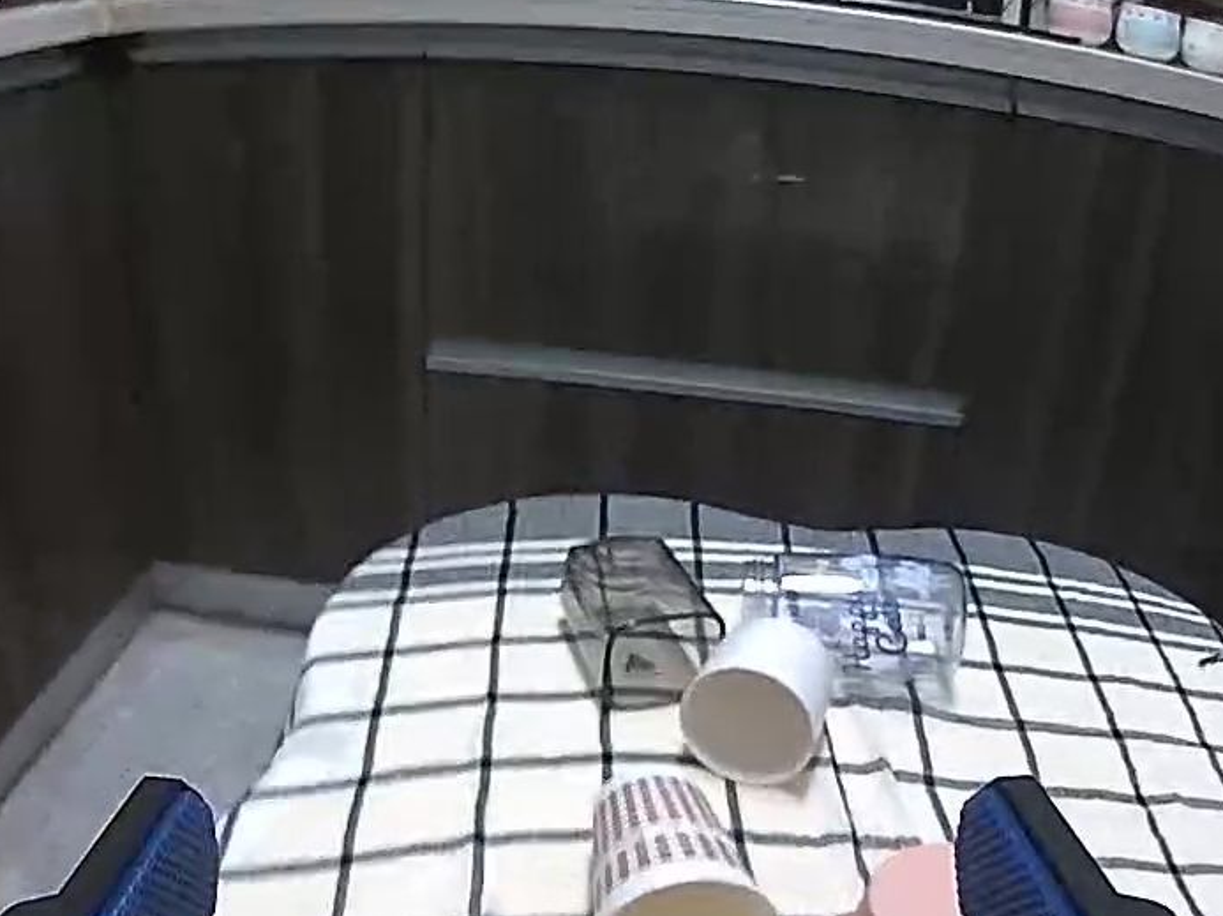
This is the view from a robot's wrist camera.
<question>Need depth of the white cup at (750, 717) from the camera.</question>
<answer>50.9 cm</answer>
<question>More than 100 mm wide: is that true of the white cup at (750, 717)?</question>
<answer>No</answer>
